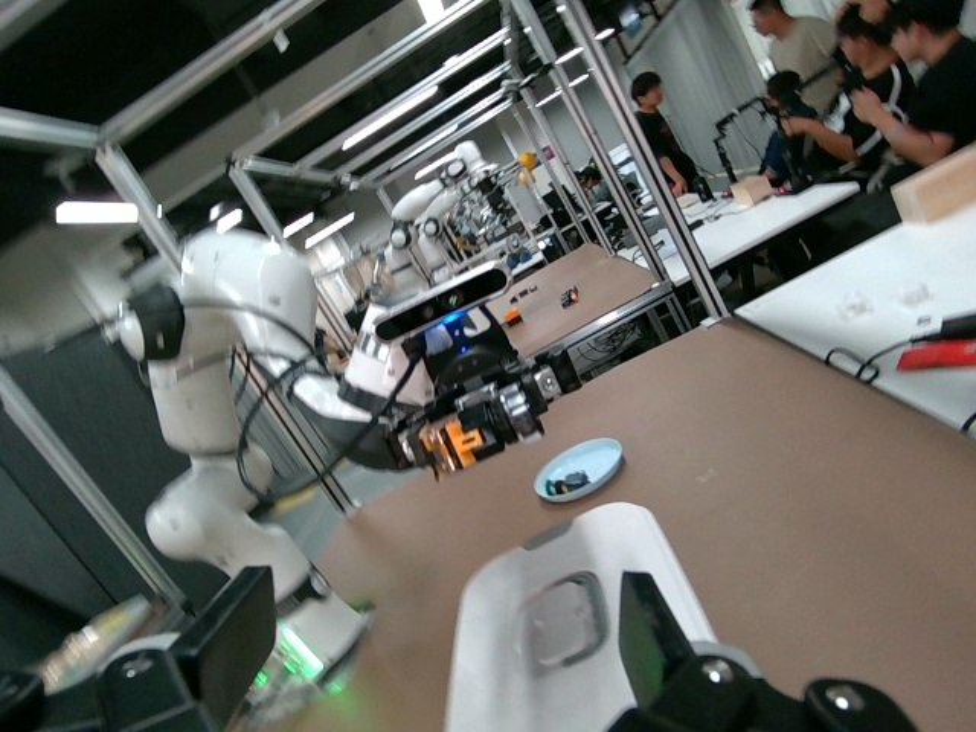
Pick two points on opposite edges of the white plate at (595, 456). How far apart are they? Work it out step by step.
Physical size ≈ 17.6 cm
Opposite edges: (538, 492), (621, 450)
Apparent size = √((621 - 538)² + (492 - 450)²) = 93 px
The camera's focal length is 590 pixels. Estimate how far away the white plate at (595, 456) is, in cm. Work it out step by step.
Depth = focal length · physical size / apparent size = 590 · 17.6 / 93 = 111.7 cm
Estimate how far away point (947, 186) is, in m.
1.33
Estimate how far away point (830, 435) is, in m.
0.84
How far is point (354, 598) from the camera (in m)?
1.17
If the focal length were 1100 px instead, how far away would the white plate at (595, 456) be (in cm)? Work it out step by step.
Depth = focal length · physical size / apparent size = 1100 · 17.6 / 93 = 208.2 cm
